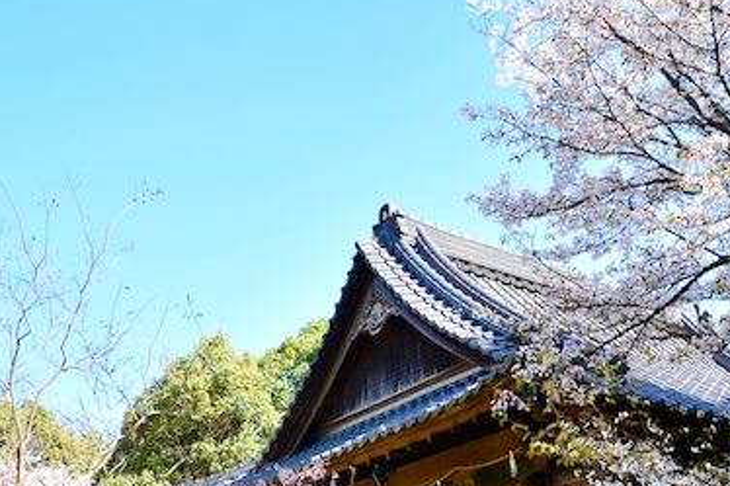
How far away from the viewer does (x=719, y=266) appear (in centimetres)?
622

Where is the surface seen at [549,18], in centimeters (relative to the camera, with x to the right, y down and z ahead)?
(123, -147, 664)

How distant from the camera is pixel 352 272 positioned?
12.0 meters

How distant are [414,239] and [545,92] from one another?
17.9 ft

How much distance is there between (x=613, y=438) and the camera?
746cm

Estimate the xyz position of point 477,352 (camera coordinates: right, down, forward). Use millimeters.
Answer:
(1064, 1034, 9271)

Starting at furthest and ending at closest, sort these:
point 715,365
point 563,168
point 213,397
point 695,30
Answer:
point 213,397, point 715,365, point 563,168, point 695,30

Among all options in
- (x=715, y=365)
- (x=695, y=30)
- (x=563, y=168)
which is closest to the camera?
(x=695, y=30)

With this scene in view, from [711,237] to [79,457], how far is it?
928cm

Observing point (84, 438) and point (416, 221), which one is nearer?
point (84, 438)

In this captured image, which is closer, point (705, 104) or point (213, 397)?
point (705, 104)

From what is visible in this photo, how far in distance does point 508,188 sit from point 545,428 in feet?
6.50

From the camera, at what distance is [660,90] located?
634cm

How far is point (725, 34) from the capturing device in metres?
6.01

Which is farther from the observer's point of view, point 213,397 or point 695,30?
point 213,397

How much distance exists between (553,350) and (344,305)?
5.41m

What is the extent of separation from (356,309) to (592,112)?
6.00 m

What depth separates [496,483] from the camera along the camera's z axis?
932 cm

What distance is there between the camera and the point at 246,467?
13403 mm

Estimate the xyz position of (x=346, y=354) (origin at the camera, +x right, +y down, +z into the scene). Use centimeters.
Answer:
(-22, 137, 1214)

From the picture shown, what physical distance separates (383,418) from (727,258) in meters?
5.64

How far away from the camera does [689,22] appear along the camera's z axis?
5.99 m

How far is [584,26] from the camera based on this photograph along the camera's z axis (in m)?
6.46
